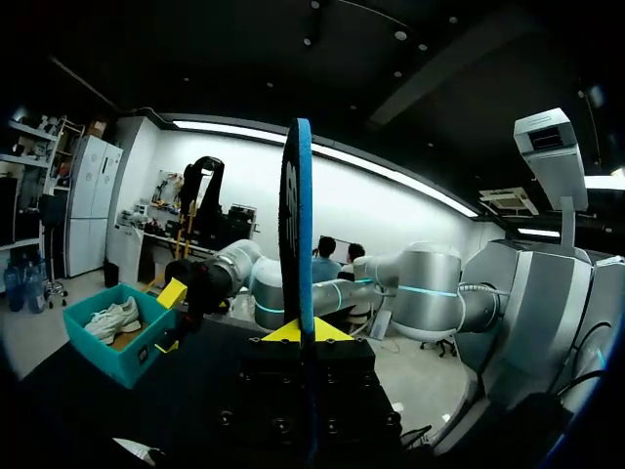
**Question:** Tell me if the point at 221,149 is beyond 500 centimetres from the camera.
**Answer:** No.

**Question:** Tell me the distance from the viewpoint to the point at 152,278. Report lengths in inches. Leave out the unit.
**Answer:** 99.2

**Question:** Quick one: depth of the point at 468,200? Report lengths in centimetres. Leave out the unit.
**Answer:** 329.5

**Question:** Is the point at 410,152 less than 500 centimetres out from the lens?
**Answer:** Yes.

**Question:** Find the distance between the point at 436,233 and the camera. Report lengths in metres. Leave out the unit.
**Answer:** 3.623

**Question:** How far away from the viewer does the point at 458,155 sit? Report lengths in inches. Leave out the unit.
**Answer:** 110.5

